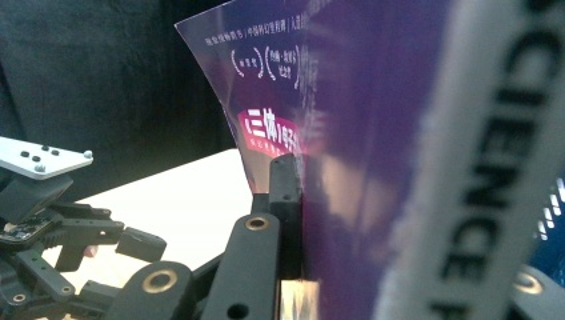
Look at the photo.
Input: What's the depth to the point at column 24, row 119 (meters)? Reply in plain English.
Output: The point at column 24, row 119 sits 0.977 meters from the camera.
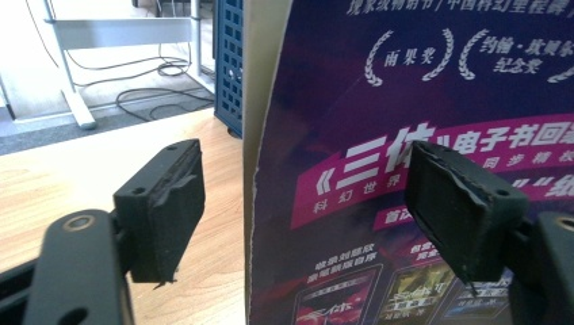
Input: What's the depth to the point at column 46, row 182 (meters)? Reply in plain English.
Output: The point at column 46, row 182 sits 0.309 meters from the camera.
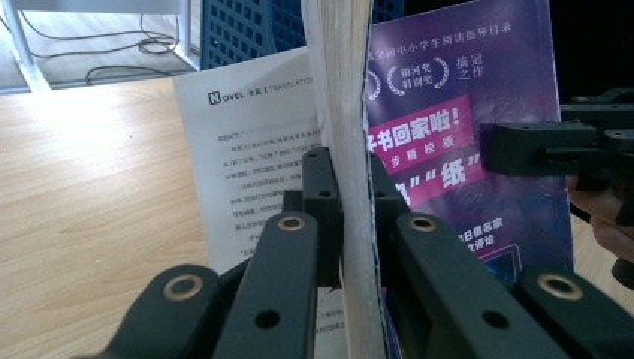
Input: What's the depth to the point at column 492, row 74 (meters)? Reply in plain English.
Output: The point at column 492, row 74 sits 0.150 meters from the camera.
